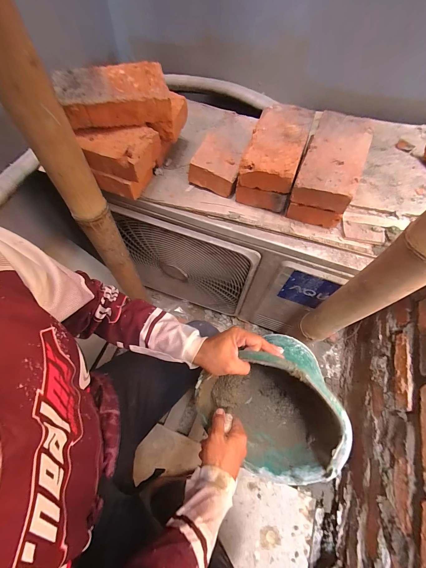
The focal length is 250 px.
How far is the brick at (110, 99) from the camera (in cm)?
43.7
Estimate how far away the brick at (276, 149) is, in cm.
47.7
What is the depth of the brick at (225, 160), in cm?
54.2
